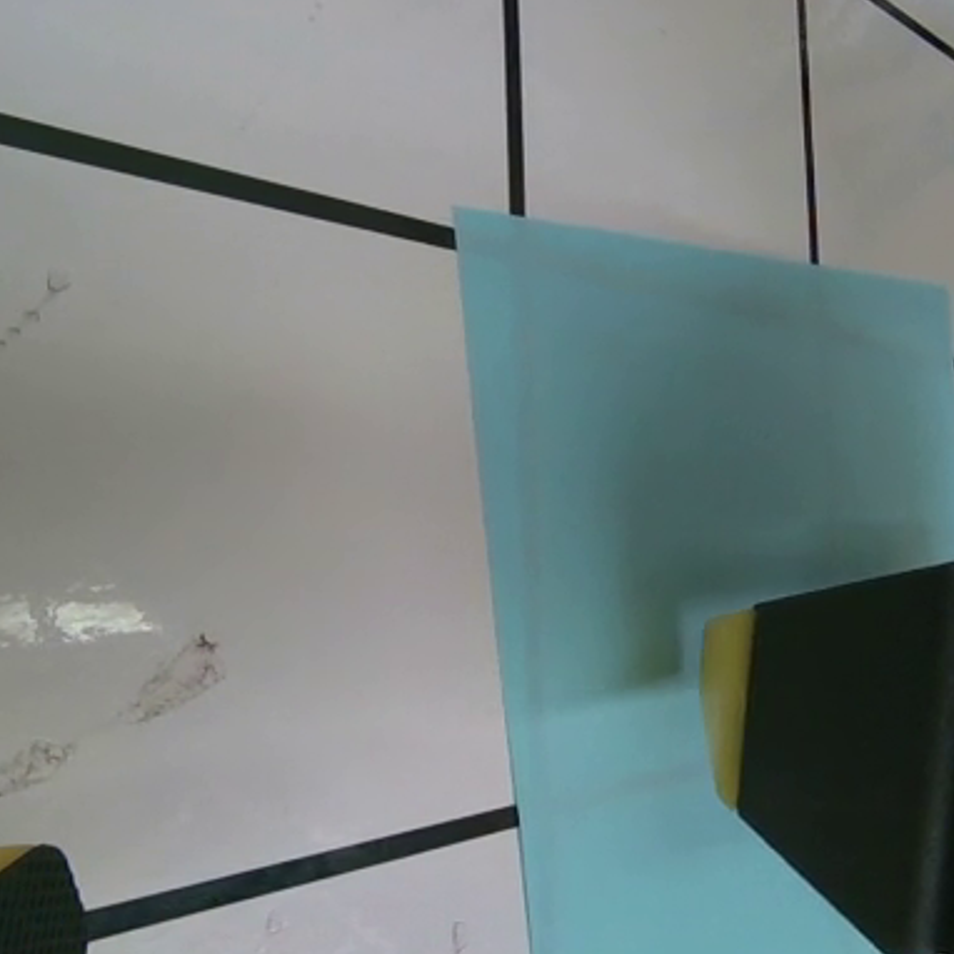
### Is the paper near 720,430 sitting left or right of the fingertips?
For the paper near 720,430, it's right.

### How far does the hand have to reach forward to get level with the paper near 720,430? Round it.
5 in or so.

